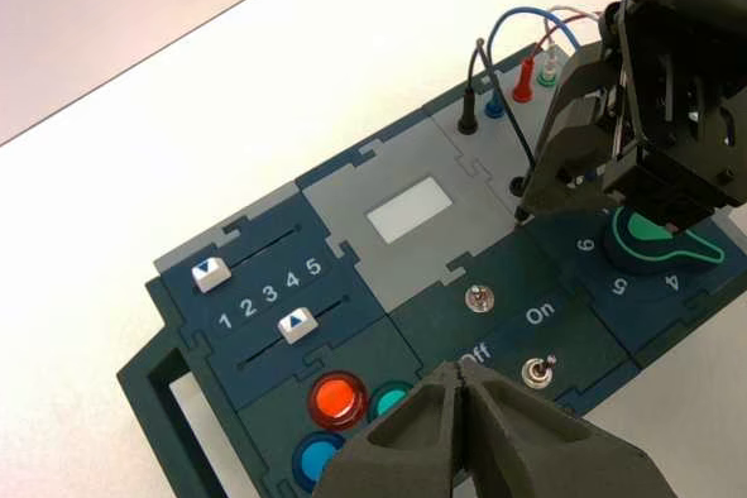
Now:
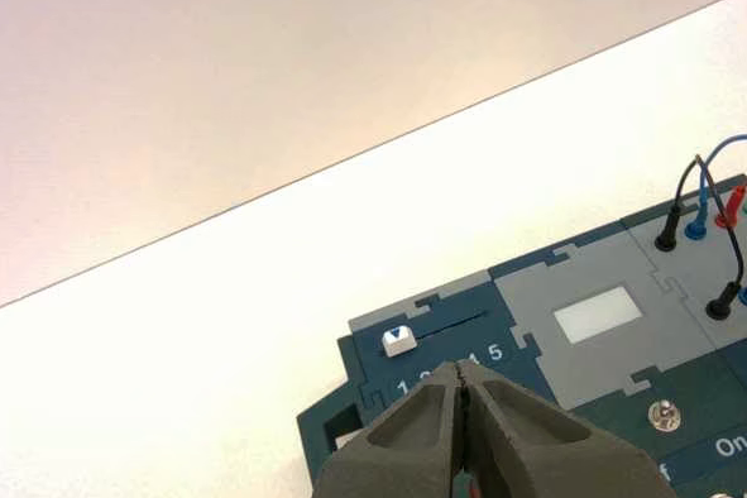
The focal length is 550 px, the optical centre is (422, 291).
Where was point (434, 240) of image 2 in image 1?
[242, 152]
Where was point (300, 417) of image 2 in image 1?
[121, 374]
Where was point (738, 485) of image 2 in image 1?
[546, 348]
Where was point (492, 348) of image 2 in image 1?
[309, 262]
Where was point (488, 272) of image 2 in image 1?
[295, 183]
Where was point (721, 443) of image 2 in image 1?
[530, 312]
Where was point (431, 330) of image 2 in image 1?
[244, 256]
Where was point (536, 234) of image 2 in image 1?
[342, 131]
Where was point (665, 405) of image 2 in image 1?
[478, 288]
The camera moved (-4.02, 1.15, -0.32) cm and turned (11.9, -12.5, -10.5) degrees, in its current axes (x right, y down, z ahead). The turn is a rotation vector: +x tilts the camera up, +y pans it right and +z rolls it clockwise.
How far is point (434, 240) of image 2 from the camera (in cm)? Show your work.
In image 1: (242, 152)
Lens distortion: small
Without the rotation = (242, 152) rotated by (-11.9, 12.5, 10.5) degrees = (387, 255)
Shift in x = 387 - 434 = -47 px
Pixels from centre = 387 - 422 = -35 px
Depth = (focal length × move right - pixels from centre × move ahead) / shift = (550 × (-4.02) - (-35) × (-0.32)) / (-47) = (-2211 - 11.2) / (-47) = -2222.2 / (-47) = 47.3 cm
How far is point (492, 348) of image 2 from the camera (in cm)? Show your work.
In image 1: (309, 262)
Lens distortion: small
Without the rotation = (309, 262) rotated by (-11.9, 12.5, 10.5) degrees = (426, 367)
Shift in x = 426 - 492 = -66 px
Pixels from centre = 426 - 422 = 4 px
Depth = (focal length × move right - pixels from centre × move ahead) / shift = (550 × (-4.02) - 4 × (-0.32)) / (-66) = (-2211 - (-1.28)) / (-66) = -2209.72 / (-66) = 33.5 cm
